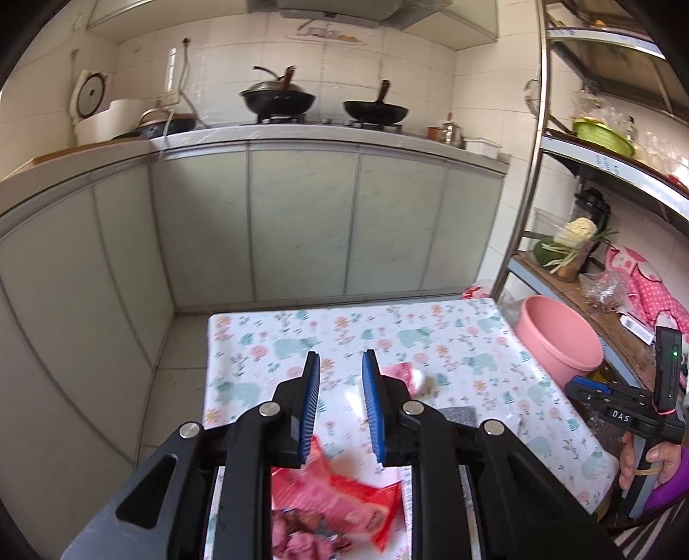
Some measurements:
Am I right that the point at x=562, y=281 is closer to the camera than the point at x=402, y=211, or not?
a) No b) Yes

b)

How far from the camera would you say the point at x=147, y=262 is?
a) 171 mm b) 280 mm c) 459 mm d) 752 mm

d)

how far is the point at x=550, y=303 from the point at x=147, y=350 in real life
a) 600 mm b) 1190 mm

b)

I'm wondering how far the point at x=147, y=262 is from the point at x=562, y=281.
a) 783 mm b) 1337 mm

b)

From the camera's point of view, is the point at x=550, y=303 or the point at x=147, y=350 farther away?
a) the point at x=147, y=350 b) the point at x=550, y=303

a)

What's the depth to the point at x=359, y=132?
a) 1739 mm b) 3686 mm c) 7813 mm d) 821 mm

d)

